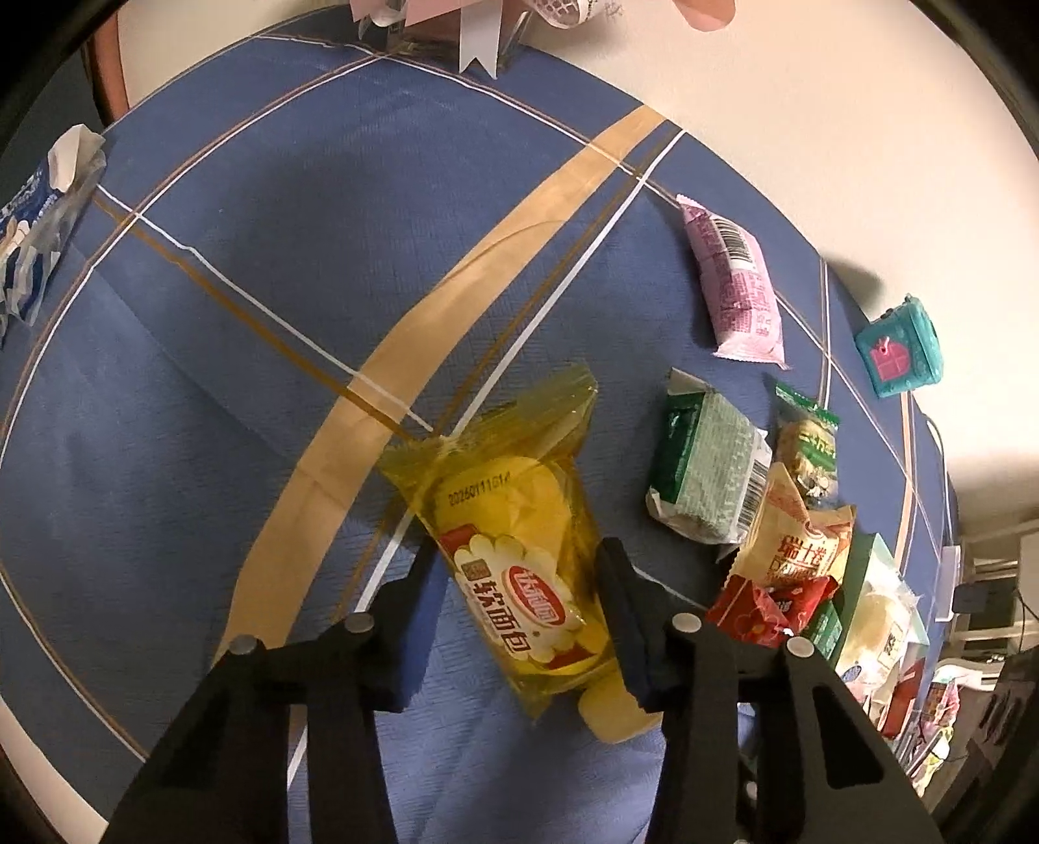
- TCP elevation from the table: 0.6 inches
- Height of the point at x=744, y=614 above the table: 1.6 inches
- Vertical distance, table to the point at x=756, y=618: 1.7 inches
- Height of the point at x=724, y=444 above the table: 1.0 inches
